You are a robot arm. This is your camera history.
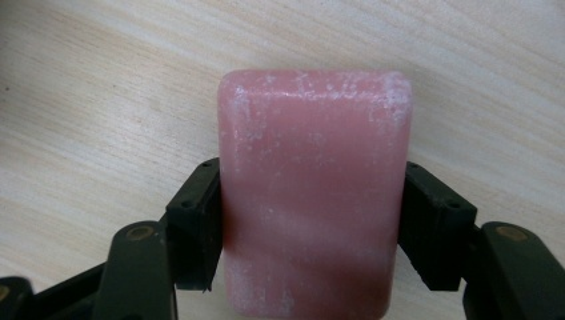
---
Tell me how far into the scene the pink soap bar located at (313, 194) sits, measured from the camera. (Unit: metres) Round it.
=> 0.07
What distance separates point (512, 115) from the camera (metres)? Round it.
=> 0.10
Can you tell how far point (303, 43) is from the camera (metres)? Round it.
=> 0.10
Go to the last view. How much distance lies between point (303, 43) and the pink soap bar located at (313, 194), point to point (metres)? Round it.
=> 0.06
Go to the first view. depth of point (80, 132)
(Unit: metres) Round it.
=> 0.11
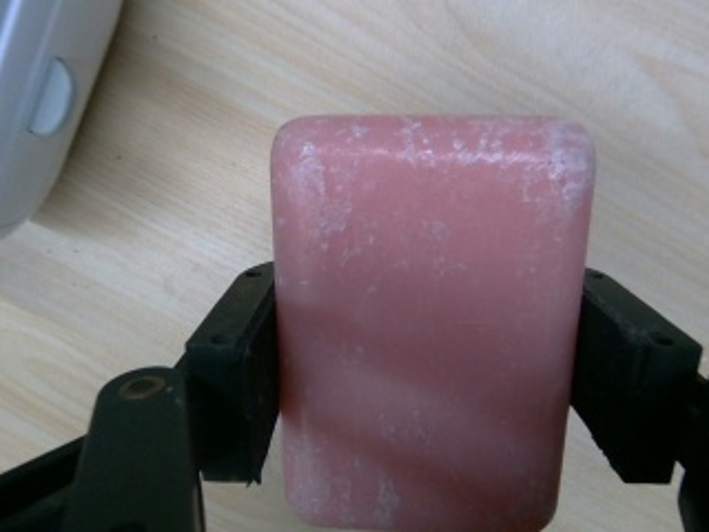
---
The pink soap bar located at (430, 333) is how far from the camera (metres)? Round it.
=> 0.07
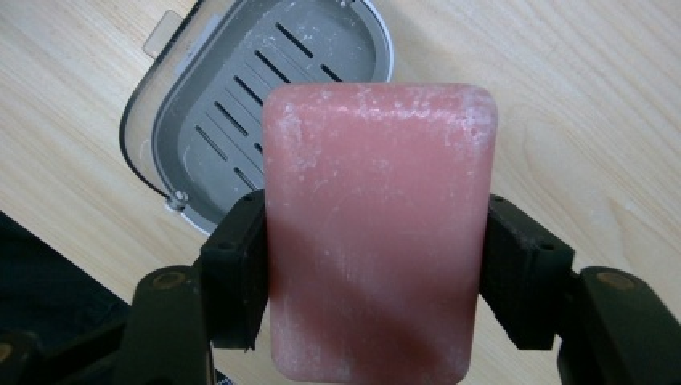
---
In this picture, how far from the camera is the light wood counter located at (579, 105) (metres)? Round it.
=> 0.19
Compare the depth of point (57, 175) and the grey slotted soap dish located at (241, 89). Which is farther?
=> point (57, 175)
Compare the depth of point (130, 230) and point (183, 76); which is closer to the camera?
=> point (183, 76)
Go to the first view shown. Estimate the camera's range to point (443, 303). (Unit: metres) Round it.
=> 0.12
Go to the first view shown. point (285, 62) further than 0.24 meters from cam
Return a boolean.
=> false
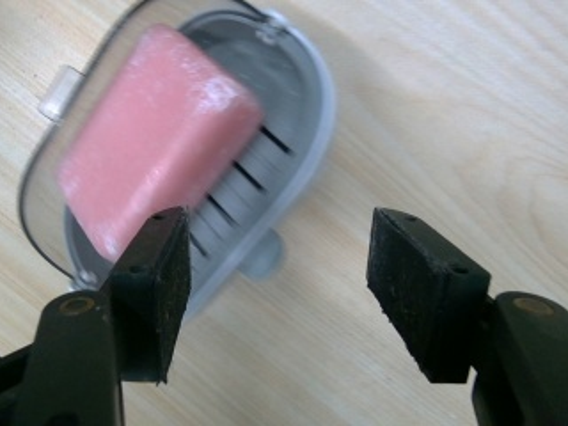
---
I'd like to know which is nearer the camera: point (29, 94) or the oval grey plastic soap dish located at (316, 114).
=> oval grey plastic soap dish located at (316, 114)
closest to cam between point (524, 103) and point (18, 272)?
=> point (524, 103)
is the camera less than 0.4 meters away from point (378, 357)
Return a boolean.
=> true
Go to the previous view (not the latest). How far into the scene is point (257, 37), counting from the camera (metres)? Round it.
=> 0.17
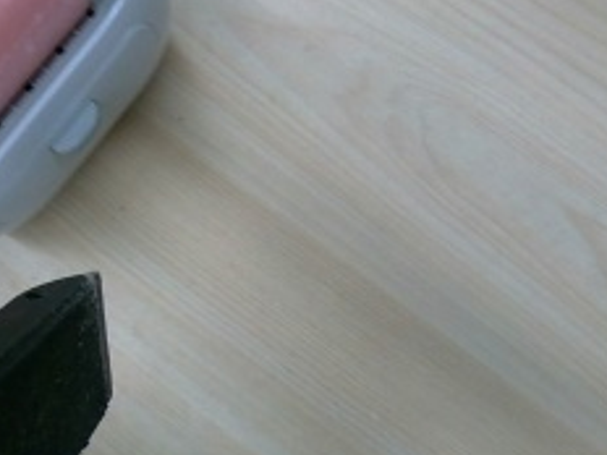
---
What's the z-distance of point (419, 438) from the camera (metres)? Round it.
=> 0.21
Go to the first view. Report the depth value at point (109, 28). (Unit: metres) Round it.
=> 0.10
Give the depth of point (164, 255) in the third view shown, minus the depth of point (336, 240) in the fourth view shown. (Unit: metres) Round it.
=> 0.04
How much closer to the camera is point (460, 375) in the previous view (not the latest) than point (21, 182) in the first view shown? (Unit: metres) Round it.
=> 0.04
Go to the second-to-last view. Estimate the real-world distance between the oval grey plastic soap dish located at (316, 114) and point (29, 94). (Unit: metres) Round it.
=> 0.15
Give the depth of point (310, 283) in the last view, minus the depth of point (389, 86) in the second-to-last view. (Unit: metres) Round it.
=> 0.05
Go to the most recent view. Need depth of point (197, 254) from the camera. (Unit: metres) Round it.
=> 0.23
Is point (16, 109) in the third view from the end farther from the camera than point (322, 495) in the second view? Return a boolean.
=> true
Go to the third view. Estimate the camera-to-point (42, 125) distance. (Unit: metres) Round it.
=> 0.21
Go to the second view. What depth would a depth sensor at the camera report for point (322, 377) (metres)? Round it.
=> 0.07
